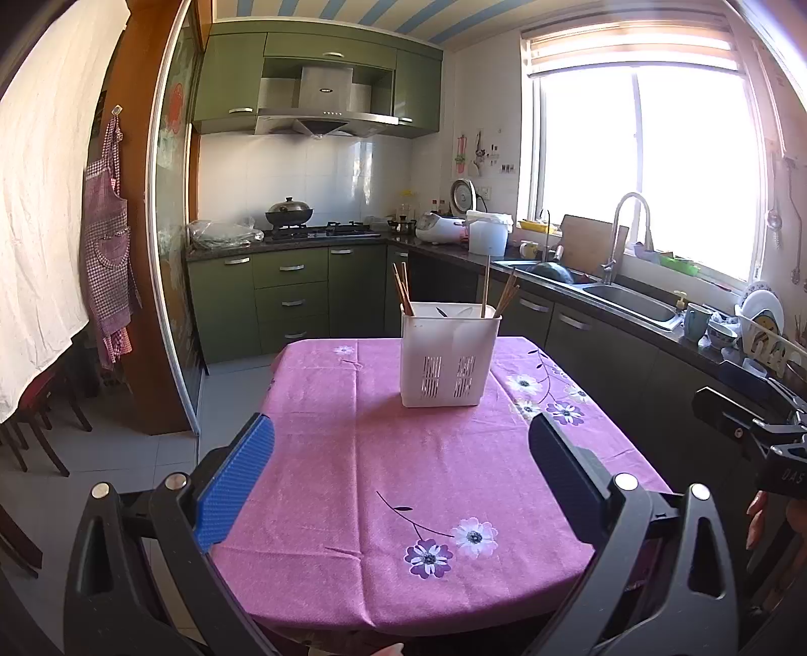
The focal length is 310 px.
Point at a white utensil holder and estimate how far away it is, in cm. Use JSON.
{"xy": [447, 353], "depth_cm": 44.8}
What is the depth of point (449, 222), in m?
1.667
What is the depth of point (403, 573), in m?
0.233
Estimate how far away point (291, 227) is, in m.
1.956
